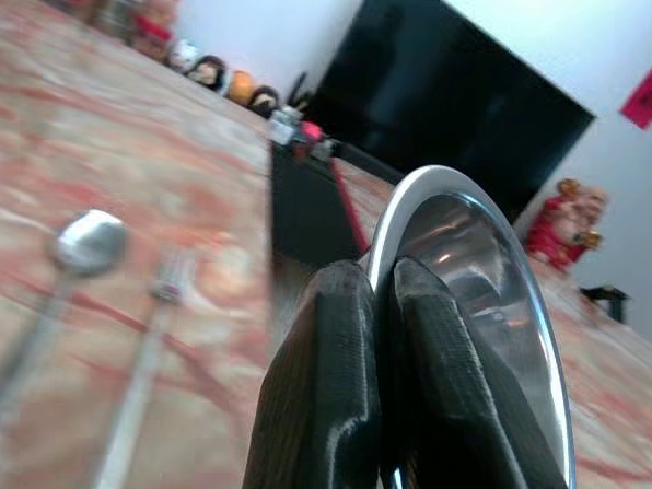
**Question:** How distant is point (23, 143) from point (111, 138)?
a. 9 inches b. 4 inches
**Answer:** b.

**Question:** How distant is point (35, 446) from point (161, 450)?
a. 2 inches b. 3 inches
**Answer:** a.

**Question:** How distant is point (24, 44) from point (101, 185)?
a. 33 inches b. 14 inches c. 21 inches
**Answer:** b.

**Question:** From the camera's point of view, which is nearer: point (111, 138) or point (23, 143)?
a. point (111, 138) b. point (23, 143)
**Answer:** b.

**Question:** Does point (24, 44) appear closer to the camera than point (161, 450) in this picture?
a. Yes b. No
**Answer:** b.

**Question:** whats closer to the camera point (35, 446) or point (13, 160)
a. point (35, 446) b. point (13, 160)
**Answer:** a.

